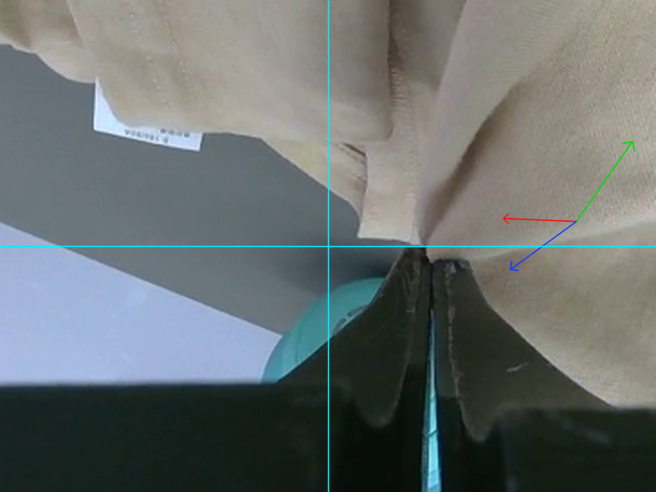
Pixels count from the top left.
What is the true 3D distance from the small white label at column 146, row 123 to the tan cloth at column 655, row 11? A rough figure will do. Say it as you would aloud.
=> thirteen centimetres
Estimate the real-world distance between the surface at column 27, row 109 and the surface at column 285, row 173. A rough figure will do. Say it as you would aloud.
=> ten centimetres
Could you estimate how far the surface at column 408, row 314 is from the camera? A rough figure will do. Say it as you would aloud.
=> eleven centimetres
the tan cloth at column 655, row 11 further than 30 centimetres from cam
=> nope
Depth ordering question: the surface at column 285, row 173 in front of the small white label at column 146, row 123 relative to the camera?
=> nope
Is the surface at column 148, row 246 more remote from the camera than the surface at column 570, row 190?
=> yep
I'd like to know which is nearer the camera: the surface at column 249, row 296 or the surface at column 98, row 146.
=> the surface at column 98, row 146
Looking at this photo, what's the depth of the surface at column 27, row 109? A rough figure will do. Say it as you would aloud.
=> twenty-seven centimetres
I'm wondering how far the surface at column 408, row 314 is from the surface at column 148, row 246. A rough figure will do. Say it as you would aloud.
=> twenty-six centimetres
